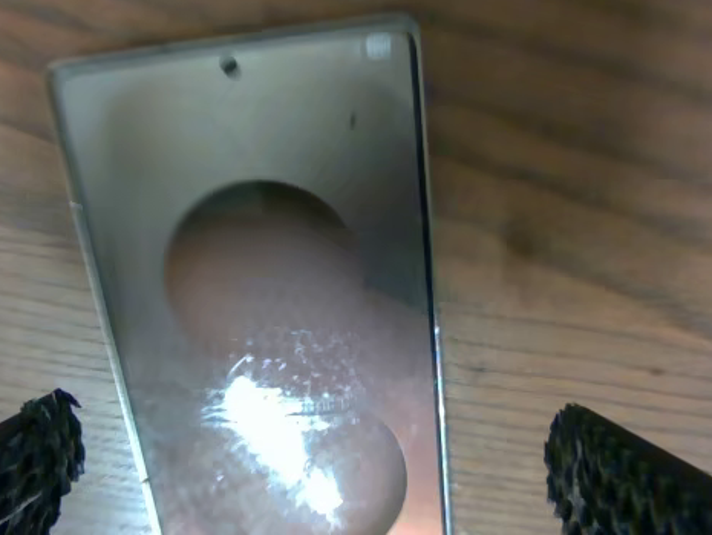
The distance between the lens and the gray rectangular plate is 4.3 inches.
